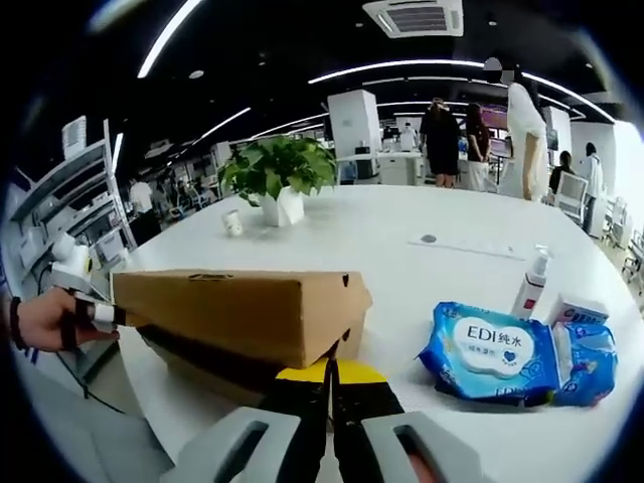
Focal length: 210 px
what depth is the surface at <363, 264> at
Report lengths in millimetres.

418

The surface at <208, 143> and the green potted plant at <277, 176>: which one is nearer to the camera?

green potted plant at <277, 176>

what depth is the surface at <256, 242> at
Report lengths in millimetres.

610

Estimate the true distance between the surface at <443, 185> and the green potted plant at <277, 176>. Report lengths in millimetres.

2588

